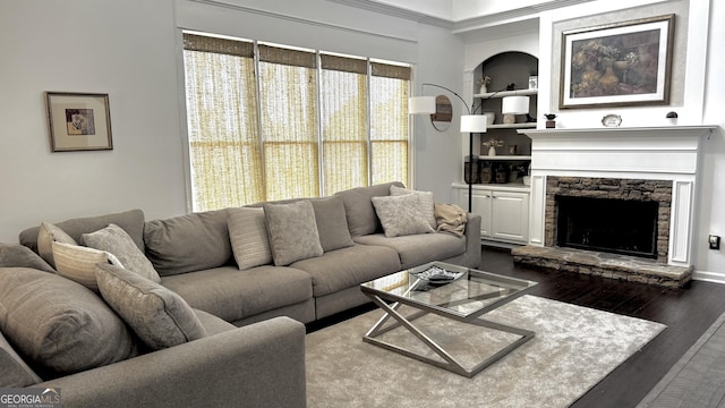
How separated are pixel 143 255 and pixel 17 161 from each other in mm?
1063

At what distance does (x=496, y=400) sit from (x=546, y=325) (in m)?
1.22

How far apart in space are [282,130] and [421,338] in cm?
256

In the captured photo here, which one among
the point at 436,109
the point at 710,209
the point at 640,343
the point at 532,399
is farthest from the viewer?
the point at 436,109

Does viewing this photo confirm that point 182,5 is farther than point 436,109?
No

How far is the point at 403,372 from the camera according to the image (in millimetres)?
2932

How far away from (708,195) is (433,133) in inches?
119

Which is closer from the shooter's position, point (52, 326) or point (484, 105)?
point (52, 326)

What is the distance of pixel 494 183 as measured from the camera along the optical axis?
661cm

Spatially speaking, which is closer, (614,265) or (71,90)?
(71,90)

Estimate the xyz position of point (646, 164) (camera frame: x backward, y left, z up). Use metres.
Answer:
(-4.92, -2.84, 0.39)

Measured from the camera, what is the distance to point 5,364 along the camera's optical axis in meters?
1.37

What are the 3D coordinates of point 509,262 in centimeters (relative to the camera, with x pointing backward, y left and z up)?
(-558, -167, -66)

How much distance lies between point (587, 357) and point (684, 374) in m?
0.52

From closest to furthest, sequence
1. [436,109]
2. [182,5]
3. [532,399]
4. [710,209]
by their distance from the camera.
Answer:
[532,399], [182,5], [710,209], [436,109]

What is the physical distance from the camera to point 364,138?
18.3ft

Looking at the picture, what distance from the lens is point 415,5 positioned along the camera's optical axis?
5777 millimetres

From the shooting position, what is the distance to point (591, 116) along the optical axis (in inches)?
209

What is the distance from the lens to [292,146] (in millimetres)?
4840

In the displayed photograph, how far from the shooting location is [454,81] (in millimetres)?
6551

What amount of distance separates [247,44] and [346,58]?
3.97ft

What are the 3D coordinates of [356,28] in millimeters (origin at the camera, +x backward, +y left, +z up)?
(-5258, 67, 1873)

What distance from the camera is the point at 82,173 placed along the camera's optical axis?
351cm
